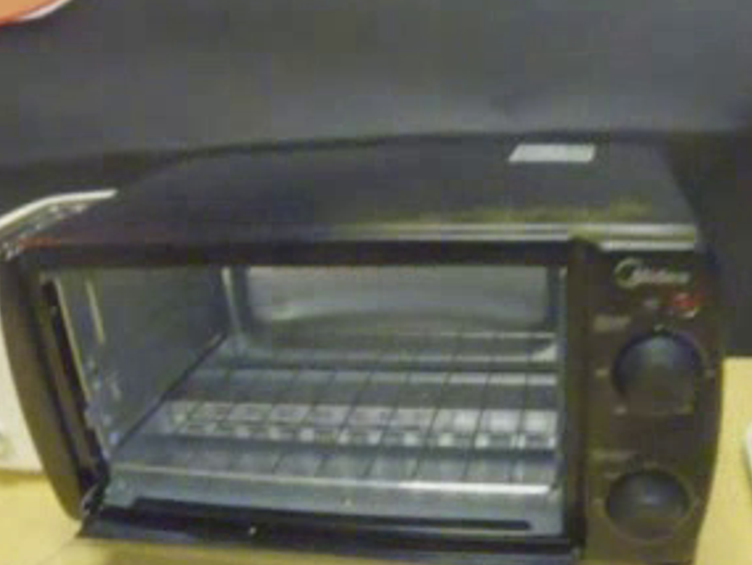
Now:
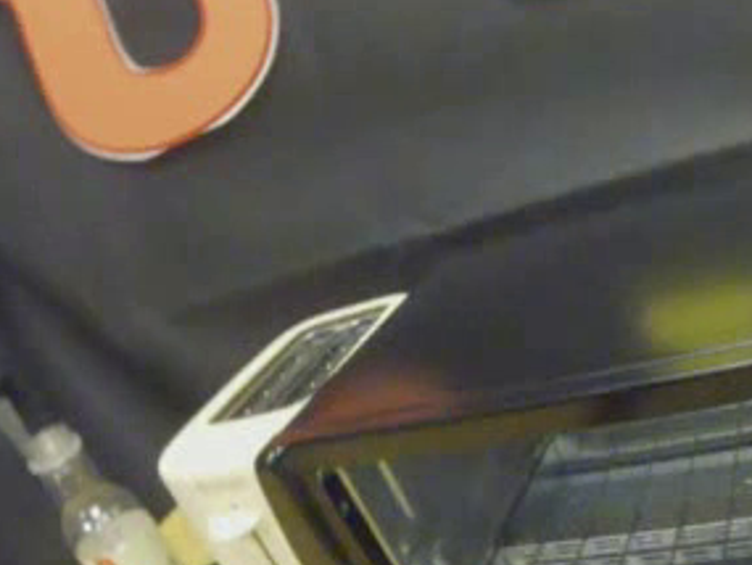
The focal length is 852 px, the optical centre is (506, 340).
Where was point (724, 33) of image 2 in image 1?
[471, 40]
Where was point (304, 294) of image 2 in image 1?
[54, 177]
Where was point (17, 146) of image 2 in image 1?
out of view
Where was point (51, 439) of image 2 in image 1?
out of view
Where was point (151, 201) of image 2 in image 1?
out of view
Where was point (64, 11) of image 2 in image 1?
out of view
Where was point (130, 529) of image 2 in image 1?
out of view
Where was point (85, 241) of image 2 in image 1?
out of view
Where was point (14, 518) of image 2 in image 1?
out of view
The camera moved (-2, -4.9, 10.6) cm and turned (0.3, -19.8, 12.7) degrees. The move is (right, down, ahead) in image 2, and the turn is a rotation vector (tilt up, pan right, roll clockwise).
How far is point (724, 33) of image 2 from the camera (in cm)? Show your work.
In image 1: (471, 40)
Lens distortion: too large to triangulate
Depth by eye ≈ 53.9 cm
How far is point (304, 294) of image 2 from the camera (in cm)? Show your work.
In image 1: (54, 177)
Lens distortion: too large to triangulate
Depth by eye ≈ 69.9 cm
